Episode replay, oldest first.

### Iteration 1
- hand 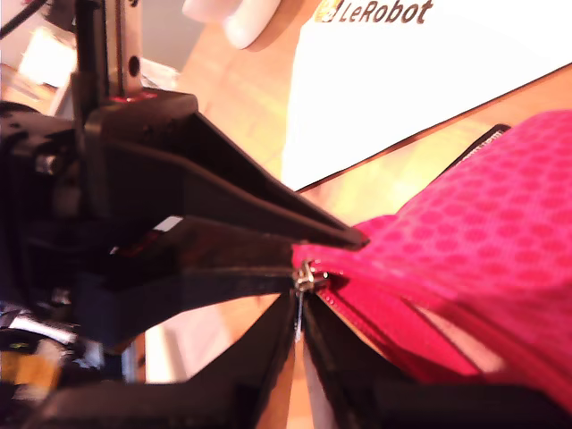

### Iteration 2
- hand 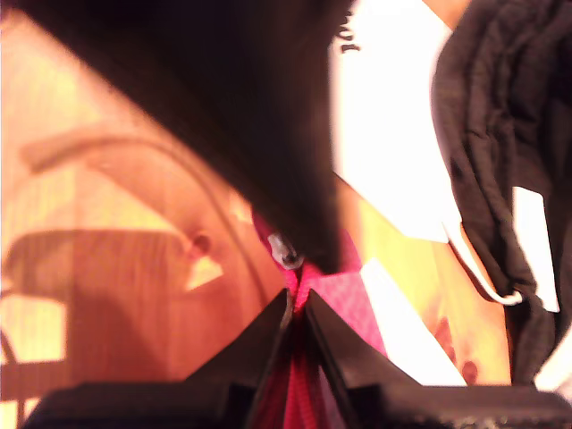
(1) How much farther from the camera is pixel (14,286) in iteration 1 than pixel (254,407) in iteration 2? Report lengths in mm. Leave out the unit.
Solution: 58
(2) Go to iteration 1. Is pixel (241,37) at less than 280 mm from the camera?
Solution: no
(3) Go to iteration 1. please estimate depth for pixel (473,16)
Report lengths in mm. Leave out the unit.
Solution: 244
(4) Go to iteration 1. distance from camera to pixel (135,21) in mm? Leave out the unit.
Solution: 123
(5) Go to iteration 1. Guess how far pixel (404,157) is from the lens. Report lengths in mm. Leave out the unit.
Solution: 246
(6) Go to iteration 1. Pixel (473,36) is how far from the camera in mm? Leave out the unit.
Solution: 238
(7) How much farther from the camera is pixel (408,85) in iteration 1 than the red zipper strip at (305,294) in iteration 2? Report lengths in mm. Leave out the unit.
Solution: 144
